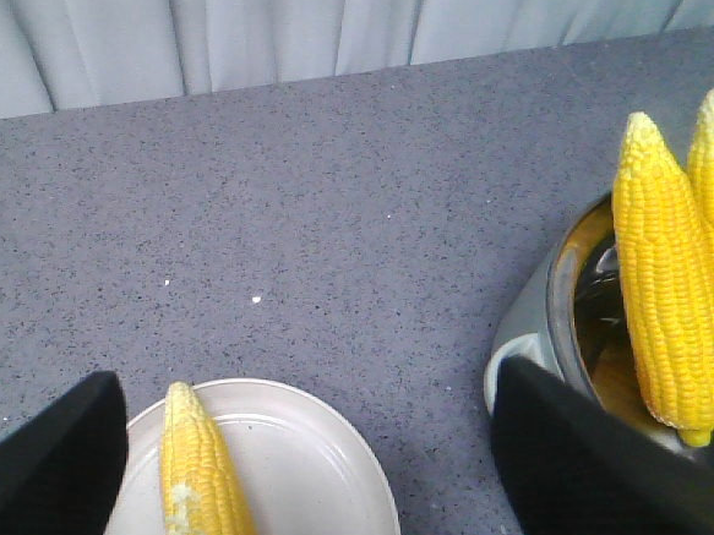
After flipping this image so left swaps with right, is the corn on the right or left? -> right
Compared with panning left, does panning the camera right carry less or more chance of the corn blocking the middle of the view? -> less
